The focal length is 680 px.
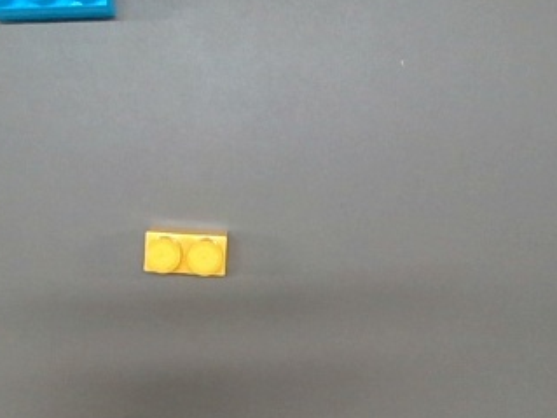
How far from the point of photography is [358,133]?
556mm

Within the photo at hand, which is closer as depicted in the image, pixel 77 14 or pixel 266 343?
pixel 77 14

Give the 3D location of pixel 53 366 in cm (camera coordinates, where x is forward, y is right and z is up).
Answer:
(55.2, -19.0, -13.2)

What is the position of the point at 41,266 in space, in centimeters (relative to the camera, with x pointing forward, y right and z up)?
(54.4, -19.6, -4.7)

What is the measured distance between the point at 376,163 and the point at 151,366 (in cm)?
25.1

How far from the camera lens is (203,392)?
0.564 metres

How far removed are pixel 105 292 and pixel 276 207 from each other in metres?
0.158

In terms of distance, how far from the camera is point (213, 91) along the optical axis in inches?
21.40

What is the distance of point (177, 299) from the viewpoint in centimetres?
55.6

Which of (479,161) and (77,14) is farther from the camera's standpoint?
(479,161)

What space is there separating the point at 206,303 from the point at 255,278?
0.149 feet

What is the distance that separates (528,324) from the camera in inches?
22.88

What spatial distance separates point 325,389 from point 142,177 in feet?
0.770

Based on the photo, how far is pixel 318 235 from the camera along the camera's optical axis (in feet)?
1.839

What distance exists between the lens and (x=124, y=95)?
538 millimetres

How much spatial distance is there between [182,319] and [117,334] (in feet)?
0.183

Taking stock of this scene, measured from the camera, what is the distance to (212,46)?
54.1 centimetres

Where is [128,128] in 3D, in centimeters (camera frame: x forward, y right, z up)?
(54.1, -12.1, 6.4)

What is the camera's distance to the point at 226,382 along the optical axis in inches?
22.24

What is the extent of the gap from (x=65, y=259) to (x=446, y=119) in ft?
1.084
